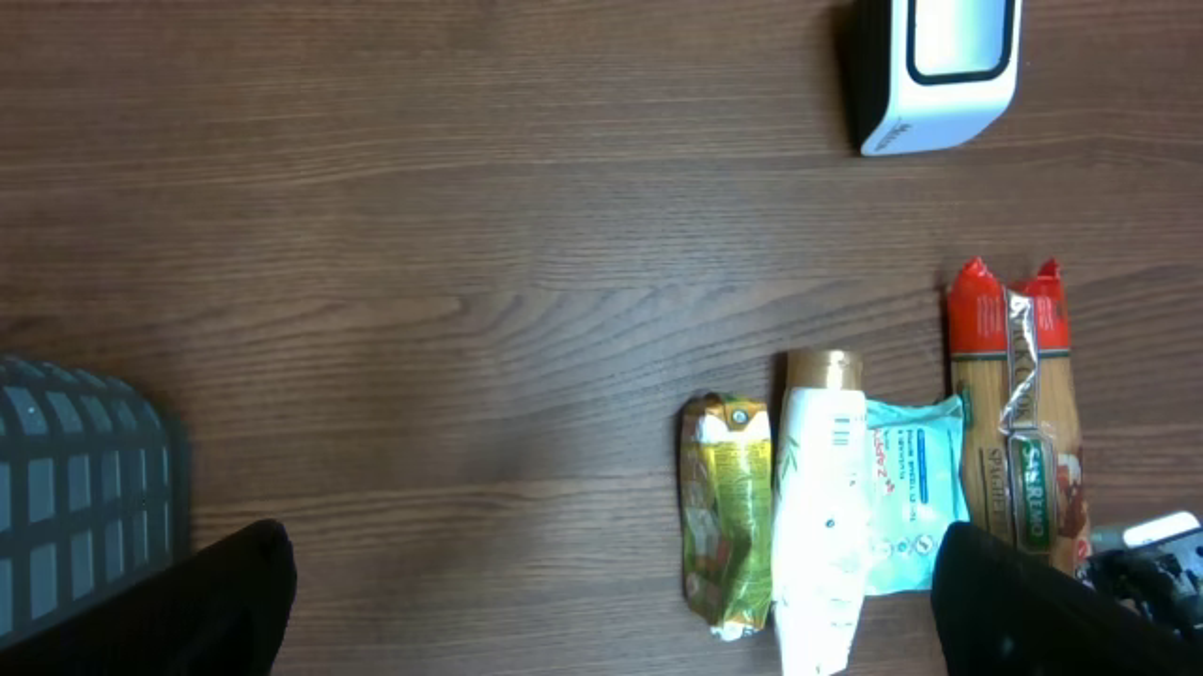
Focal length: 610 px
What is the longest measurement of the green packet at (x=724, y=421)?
14.3 centimeters
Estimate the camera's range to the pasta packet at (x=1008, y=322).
40.3 centimeters
